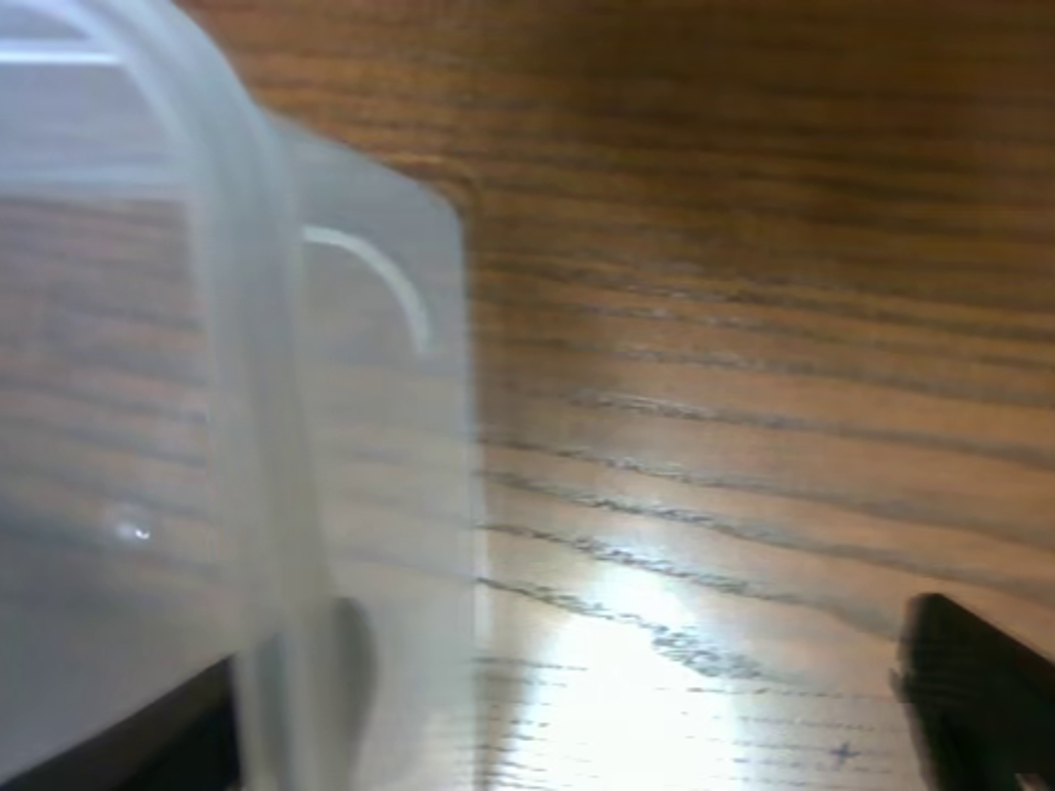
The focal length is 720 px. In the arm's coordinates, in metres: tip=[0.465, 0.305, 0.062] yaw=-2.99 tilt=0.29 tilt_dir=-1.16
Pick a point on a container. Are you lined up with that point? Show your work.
Container: at (201, 451)
Going straight down, the gripper lands at: (647, 500)
Offset right in the picture ≈ -0.108 m
Offset up in the picture ≈ 0.009 m
Picture right, in the arm's axes = (cos(yaw), sin(yaw)) = (cos(-2.99), sin(-2.99)) = (-0.989, -0.151)
Picture up, in the arm's axes = (-sin(yaw), cos(yaw)) = (0.151, -0.989)
Move = offset right * picture right + offset up * picture up = -0.108 * (-0.989, -0.151) + 0.009 * (0.151, -0.989) = (0.108, 0.007) m
Target = tip + move = (0.465, 0.305) + (0.108, 0.007) = (0.573, 0.312) m
Length of the move = sqrt(0.108^2 + 0.007^2) = 0.108 m
Lined up (within 0.02 m)? 0.108 >= 0.02, so no
